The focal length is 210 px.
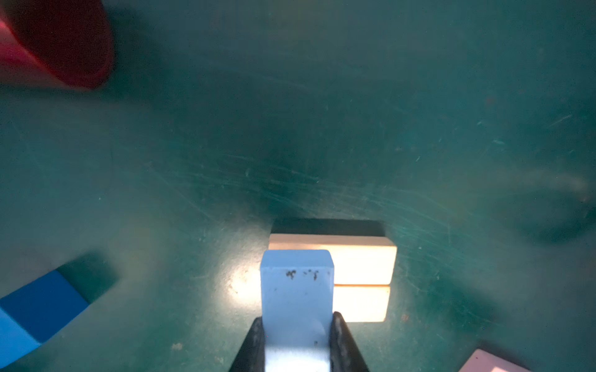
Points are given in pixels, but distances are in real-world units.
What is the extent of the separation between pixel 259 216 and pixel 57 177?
0.12 metres

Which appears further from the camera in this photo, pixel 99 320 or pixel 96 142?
pixel 99 320

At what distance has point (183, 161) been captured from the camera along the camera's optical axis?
119mm

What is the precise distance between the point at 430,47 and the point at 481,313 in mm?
174

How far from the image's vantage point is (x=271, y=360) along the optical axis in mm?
83

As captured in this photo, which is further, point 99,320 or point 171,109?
point 99,320

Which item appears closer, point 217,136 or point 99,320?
point 217,136

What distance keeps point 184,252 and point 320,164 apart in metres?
0.10

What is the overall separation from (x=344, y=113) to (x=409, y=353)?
17.3 cm

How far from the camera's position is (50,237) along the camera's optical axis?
0.12 m

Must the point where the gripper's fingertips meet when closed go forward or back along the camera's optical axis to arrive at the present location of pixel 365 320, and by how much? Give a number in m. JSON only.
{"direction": "forward", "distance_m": 0.040}

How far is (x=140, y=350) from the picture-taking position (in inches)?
5.85

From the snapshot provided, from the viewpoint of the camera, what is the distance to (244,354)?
71 millimetres

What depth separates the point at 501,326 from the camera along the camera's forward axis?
0.522 feet

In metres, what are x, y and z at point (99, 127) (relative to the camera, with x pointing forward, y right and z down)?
(0.112, -0.105, -0.038)

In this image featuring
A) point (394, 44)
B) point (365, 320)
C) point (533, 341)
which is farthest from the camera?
point (533, 341)

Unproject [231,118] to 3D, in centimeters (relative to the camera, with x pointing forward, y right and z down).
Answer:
(11.4, -3.4, -4.3)

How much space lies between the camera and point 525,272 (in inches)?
5.83

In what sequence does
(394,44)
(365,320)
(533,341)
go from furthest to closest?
(533,341) → (365,320) → (394,44)

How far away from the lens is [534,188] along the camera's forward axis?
13.3 centimetres

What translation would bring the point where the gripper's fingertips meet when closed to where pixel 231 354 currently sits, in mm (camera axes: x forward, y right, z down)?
(59, -45, 53)

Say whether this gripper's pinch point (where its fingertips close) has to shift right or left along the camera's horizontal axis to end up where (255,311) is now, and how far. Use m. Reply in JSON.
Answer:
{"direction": "left", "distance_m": 0.026}

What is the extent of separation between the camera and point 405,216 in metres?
0.13

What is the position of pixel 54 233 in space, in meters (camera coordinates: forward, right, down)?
(0.125, -0.144, 0.017)

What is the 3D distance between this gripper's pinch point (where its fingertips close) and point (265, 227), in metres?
0.05

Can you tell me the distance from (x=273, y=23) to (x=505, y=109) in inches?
5.41

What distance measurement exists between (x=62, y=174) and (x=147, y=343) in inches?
4.52
